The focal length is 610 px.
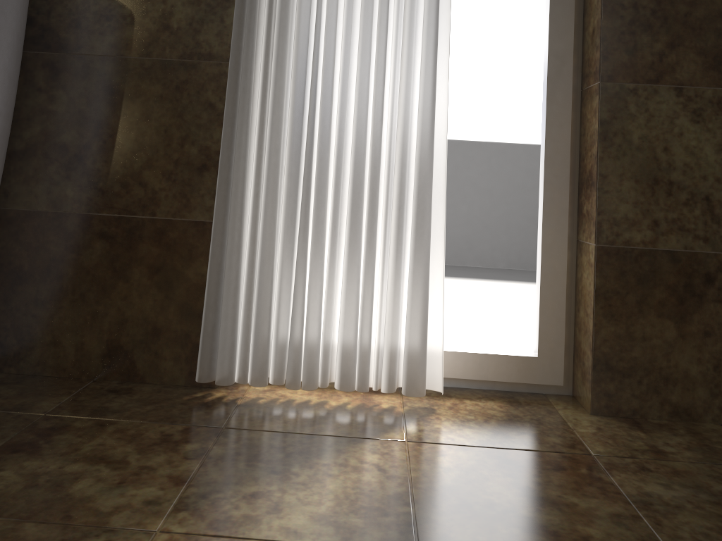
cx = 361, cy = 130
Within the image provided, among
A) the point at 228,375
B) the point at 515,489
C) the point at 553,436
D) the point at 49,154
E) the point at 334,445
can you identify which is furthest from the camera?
the point at 49,154

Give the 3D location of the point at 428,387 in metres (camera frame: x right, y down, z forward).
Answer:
(0.14, 0.55, 1.30)

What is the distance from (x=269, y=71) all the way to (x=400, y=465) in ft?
2.65

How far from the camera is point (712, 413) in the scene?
1279 mm

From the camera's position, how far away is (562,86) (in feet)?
4.76

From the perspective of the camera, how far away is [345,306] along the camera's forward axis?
127cm

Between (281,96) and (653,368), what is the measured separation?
3.21 feet

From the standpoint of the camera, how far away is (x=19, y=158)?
4.49 ft

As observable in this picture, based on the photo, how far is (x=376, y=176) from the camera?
130 centimetres

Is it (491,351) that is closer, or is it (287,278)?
(287,278)

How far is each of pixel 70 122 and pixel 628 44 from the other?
1.26 meters

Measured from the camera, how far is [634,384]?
4.23 ft

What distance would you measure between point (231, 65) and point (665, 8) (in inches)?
38.1

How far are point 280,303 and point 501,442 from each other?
50 cm

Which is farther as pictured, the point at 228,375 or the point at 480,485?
the point at 228,375

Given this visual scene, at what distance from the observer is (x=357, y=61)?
133 centimetres

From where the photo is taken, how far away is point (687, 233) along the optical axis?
4.31 feet

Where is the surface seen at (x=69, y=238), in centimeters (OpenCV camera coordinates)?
(-65, 24, 135)

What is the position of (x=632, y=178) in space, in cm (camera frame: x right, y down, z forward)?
(59, 10, 133)

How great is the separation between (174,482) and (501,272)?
2961 mm

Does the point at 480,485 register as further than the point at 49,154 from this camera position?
No

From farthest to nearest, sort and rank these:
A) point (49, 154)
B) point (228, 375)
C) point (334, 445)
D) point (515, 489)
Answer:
point (49, 154), point (228, 375), point (334, 445), point (515, 489)

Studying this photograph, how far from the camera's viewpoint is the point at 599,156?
1.33 meters
